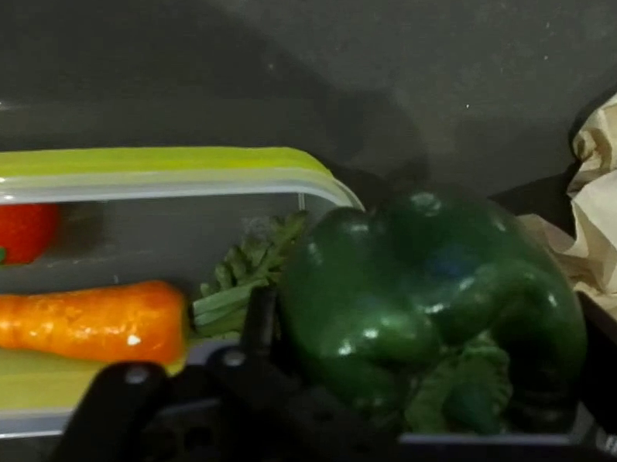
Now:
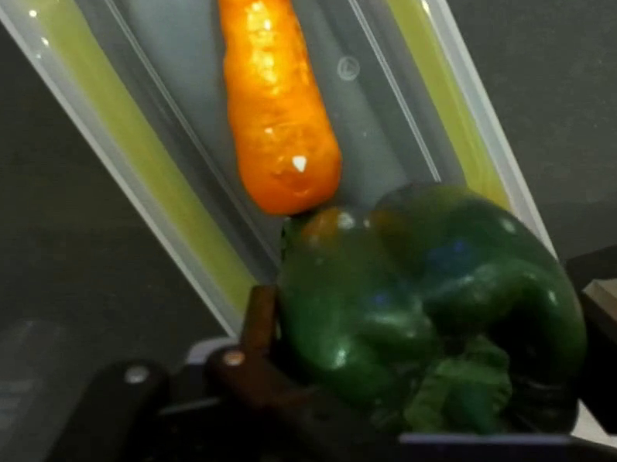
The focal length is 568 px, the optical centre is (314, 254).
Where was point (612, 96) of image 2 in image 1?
[517, 39]
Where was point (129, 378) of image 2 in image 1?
on the gripper
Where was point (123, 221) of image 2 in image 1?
hidden
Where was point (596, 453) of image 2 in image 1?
on the gripper
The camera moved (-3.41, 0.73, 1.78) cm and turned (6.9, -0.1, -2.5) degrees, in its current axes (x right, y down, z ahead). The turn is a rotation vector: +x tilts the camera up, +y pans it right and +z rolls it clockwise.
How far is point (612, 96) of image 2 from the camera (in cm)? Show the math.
Match in image 1: (517, 39)
Lens distortion: small
With the camera's turn undone = (517, 39) rotated by (-6.9, 0.1, 2.5) degrees = (518, 123)
Disparity in x = 518 - 612 = -94 px
Pixels from centre = 518 - 314 = 204 px
Depth = (focal length × move right - pixels from centre × move ahead) / disparity = (568 × (-3.41) - 204 × 1.78) / (-94) = (-1936.88 - 363.12) / (-94) = -2300 / (-94) = 24.5 cm
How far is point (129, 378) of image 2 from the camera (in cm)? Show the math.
Match in image 1: it moves with the camera, so can't triangulate
Depth ≈ 10.7 cm
